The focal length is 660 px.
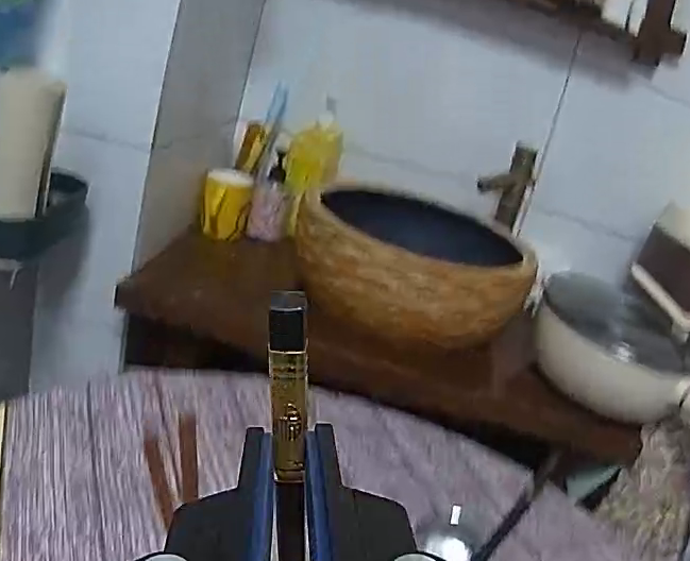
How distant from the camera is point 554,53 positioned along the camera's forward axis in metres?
1.130

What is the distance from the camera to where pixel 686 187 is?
117.6cm

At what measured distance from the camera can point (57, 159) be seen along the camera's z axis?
0.899m

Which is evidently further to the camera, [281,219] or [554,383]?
[281,219]

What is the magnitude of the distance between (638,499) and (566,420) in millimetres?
187

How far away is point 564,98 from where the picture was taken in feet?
3.789

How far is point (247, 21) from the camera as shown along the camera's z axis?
1102mm

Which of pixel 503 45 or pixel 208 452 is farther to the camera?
pixel 503 45

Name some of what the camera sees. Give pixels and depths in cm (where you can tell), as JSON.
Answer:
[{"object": "gold band", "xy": [288, 405]}, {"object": "white pot", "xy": [619, 353], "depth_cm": 81.6}, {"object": "woven basin", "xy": [411, 258], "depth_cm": 85.0}]

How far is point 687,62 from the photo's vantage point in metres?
1.094

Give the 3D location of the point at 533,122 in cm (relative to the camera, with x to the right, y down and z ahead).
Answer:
(36.0, -29.7, 117.9)

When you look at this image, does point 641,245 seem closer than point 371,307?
No

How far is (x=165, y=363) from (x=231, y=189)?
32.8 centimetres

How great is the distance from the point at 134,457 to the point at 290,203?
66.8 cm

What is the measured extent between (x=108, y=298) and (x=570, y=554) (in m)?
0.749

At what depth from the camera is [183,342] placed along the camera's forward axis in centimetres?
95.0

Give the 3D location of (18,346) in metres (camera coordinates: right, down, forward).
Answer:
(-0.529, 0.109, 0.965)

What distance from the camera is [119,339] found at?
3.254 feet
